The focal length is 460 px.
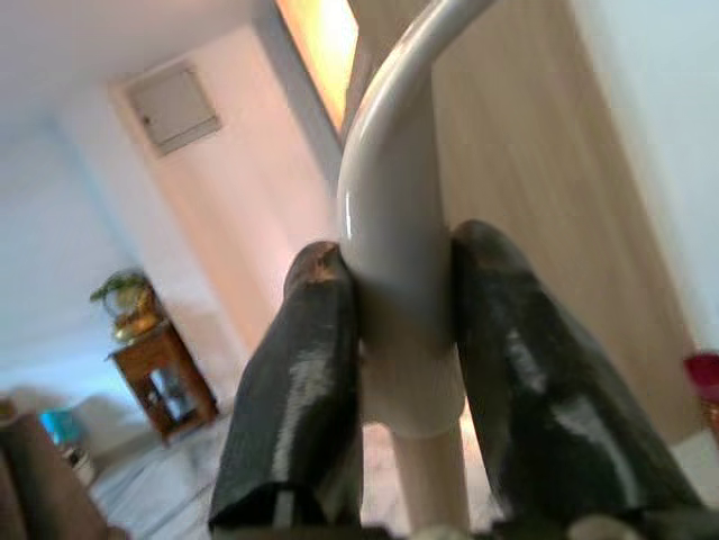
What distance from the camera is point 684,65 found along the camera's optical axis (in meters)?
0.806

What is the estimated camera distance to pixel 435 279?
0.271 ft

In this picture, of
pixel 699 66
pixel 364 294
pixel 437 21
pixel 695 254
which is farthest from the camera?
pixel 695 254

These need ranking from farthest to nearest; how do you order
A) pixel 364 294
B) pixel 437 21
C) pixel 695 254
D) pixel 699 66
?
pixel 695 254, pixel 699 66, pixel 364 294, pixel 437 21

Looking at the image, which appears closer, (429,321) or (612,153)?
(429,321)

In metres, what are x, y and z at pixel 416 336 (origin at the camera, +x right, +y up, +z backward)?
(0.010, -0.014, -0.086)

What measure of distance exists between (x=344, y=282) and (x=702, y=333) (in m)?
1.237

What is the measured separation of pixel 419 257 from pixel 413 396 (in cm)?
3.2

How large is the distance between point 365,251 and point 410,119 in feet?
0.076

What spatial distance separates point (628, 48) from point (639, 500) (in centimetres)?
104.7

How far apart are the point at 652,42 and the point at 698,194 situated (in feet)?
0.979

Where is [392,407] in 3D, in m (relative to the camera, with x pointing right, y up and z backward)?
(0.007, -0.031, -0.097)

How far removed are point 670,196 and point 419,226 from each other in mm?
1078

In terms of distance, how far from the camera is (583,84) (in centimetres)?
97.9

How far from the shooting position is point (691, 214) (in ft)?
2.981

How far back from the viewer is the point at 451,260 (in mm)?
85

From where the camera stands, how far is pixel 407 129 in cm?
7.0

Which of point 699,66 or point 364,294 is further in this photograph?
point 699,66

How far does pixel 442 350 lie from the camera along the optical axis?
0.292ft

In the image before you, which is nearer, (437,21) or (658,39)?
(437,21)

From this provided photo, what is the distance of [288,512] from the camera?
77 mm

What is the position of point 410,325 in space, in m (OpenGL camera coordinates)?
(0.009, -0.012, -0.085)

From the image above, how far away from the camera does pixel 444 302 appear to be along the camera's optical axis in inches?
3.36
